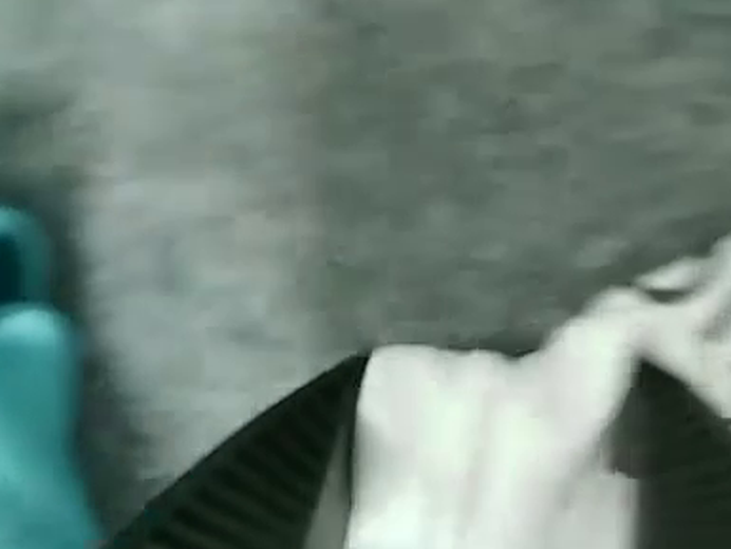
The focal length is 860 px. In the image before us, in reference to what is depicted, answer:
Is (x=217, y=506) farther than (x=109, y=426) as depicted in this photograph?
No

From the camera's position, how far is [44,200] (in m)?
0.111

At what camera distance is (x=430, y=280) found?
11.5 centimetres

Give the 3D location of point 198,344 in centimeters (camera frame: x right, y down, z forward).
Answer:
(-2.3, 1.0, 12.2)

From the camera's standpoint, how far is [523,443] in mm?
117

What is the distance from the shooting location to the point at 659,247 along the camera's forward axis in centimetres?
11.0

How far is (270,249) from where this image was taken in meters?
0.113

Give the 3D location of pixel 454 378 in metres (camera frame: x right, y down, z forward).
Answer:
(0.012, 0.014, 0.117)

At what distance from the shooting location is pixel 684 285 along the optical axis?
11.0cm

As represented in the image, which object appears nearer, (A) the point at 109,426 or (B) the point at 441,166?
(B) the point at 441,166

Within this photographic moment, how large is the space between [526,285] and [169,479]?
63mm

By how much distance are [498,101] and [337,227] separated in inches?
1.04

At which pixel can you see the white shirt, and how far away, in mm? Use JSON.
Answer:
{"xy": [487, 445], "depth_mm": 118}

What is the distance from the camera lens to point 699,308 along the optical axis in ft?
0.363

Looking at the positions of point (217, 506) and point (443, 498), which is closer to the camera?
point (217, 506)

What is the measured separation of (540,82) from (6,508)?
0.268ft

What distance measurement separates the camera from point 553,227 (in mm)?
110
